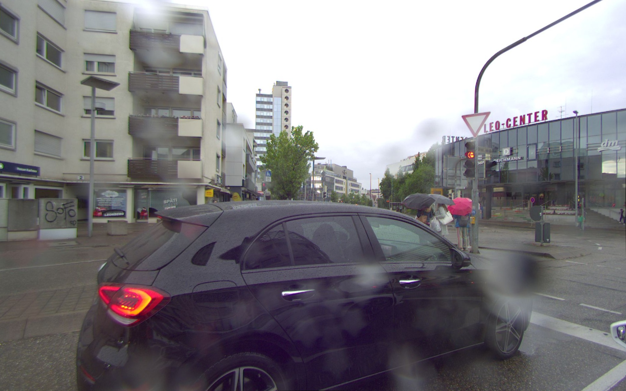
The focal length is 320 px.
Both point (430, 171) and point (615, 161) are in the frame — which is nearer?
point (615, 161)

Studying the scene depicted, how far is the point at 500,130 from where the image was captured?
378 inches

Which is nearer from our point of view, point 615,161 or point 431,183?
point 615,161

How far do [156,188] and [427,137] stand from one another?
18544 millimetres

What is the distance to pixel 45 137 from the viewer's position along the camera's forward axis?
1964 centimetres

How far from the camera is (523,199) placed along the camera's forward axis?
44.4m

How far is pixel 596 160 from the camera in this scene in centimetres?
3491

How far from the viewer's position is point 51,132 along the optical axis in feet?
66.0

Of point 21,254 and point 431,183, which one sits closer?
point 21,254

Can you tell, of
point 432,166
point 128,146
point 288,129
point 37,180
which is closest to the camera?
point 37,180

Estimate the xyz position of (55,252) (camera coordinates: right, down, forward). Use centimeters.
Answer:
(-987, 201, 1220)

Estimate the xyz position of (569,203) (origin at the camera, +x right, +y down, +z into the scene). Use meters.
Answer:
(30.50, 0.68, 38.55)

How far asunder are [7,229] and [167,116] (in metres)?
12.2

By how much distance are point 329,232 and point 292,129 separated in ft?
96.1

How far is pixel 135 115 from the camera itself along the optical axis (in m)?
21.3

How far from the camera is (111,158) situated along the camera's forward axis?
2142 cm

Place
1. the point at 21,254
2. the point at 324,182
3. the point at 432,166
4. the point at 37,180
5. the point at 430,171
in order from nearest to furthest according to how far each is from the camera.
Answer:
the point at 21,254
the point at 37,180
the point at 324,182
the point at 430,171
the point at 432,166

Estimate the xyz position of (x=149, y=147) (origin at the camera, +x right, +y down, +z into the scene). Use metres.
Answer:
(-12.25, -3.56, 23.68)

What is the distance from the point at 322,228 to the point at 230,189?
26.7 m

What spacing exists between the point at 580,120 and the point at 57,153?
49.3 metres

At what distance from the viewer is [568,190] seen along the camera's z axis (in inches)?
1672

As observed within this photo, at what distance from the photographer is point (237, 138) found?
3230 centimetres

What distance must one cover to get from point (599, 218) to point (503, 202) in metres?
12.5
